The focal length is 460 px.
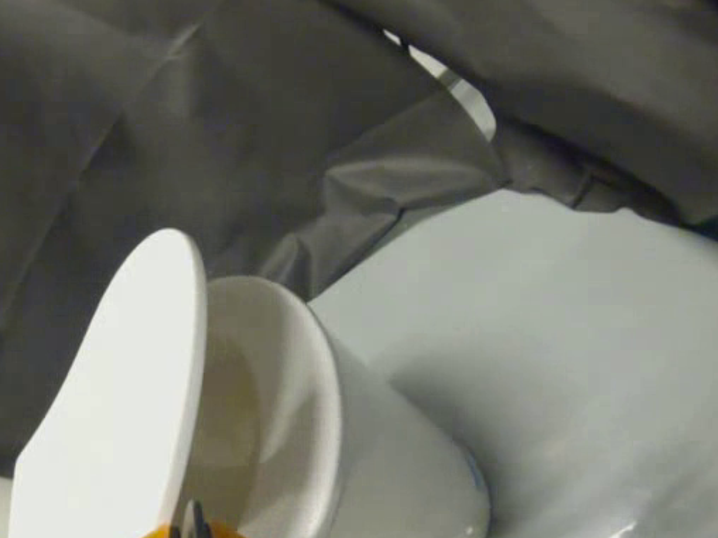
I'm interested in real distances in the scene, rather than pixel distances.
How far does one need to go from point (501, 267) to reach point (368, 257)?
1.205 ft

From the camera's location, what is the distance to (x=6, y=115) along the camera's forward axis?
0.594m

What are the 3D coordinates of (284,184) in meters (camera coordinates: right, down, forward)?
(-0.144, -0.203, 0.930)

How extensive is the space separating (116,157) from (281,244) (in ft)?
1.367

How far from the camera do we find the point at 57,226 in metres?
0.738

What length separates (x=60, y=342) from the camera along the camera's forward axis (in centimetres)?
83.6

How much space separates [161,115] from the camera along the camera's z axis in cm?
75.2

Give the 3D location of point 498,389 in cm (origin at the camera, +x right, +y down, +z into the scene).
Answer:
(20.8, 17.8, 60.6)

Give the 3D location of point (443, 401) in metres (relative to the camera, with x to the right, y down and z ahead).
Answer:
(0.136, 0.216, 0.655)

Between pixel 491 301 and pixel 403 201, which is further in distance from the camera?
pixel 403 201

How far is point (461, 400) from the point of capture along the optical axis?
634mm

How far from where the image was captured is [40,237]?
725 mm

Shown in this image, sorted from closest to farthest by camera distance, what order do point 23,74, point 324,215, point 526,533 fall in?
point 526,533
point 23,74
point 324,215

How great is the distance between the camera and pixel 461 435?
593mm

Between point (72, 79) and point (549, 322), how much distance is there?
0.893 meters

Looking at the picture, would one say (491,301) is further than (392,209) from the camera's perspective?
No

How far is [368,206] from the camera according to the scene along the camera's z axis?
981 mm

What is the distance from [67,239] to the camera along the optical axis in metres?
0.760

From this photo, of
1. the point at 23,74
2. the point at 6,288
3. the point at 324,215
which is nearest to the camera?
the point at 23,74

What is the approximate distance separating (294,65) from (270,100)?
0.097 m

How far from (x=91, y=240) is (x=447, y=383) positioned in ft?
2.370

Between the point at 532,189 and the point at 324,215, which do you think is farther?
the point at 324,215

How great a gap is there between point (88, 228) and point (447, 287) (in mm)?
692
